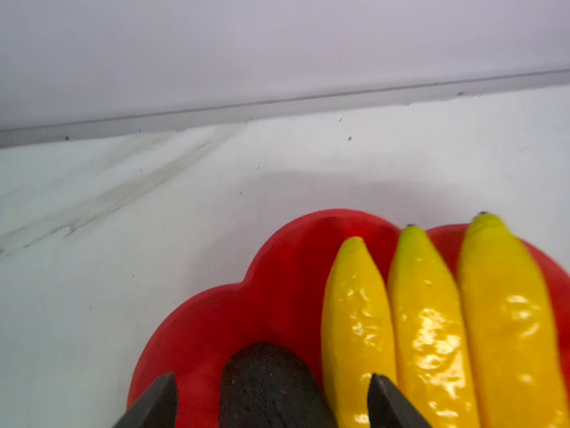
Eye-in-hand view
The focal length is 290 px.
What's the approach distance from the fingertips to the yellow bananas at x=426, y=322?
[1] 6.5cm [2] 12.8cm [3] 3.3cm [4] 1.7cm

3

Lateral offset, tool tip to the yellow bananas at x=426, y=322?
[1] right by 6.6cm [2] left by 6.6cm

1

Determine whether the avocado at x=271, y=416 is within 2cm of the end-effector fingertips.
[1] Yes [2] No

2

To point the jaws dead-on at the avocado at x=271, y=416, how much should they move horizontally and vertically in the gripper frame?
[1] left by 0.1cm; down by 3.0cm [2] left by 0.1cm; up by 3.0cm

1

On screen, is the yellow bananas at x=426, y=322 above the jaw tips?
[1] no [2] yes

2

